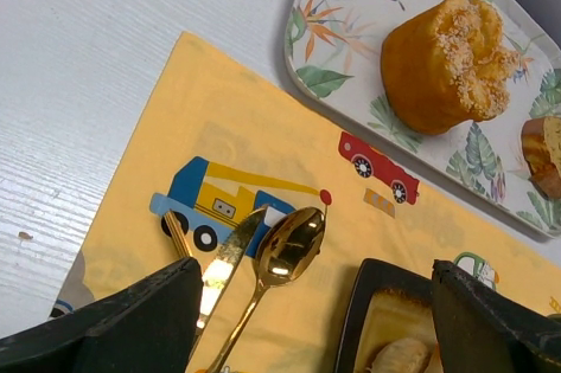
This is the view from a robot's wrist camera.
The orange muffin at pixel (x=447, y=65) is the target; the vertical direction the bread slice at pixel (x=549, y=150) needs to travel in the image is up.
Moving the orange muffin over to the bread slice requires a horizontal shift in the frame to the right.
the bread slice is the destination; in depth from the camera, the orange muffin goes farther
